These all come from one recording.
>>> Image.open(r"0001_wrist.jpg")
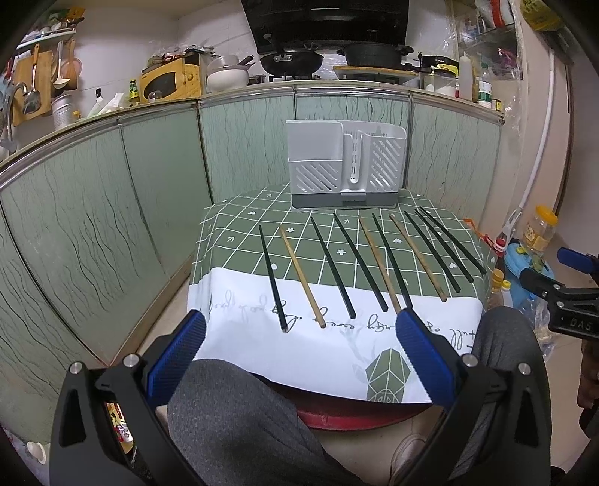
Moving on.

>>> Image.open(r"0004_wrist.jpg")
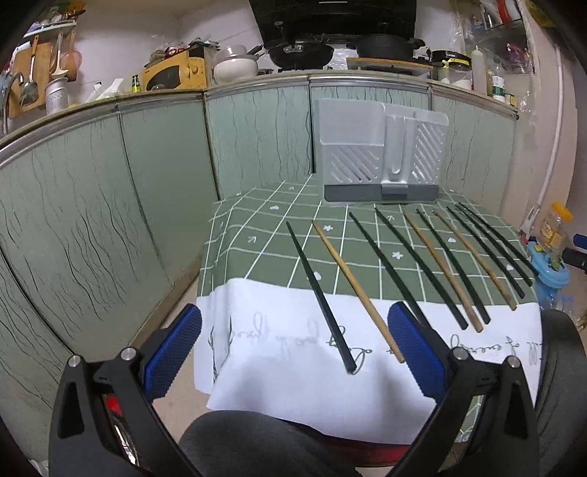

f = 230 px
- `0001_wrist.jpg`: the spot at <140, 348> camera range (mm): 657
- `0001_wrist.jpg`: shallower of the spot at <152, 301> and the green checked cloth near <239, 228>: green checked cloth near <239, 228>
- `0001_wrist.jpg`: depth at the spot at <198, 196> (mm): 997
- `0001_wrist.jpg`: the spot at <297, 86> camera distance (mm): 730
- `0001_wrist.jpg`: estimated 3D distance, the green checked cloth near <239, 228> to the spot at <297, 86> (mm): 672
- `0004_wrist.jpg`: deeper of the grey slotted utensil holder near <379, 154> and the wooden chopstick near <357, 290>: grey slotted utensil holder
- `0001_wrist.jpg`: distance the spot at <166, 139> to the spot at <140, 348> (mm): 804
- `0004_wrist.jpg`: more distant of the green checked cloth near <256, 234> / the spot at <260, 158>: spot at <260, 158>
